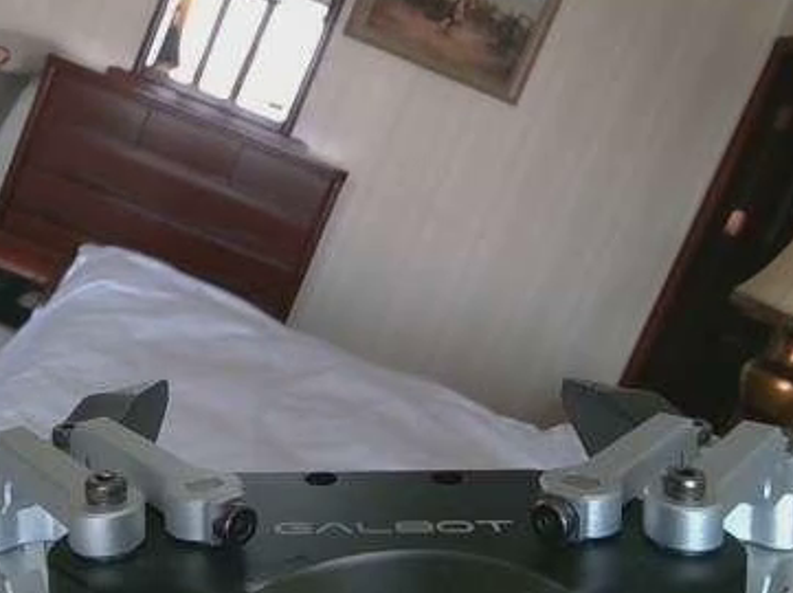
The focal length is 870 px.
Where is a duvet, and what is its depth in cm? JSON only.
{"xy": [251, 396], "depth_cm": 126.6}
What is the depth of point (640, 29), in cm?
369.1
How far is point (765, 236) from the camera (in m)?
3.68
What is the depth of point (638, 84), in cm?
372.0
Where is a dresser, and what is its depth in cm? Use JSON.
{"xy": [172, 189], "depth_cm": 318.0}
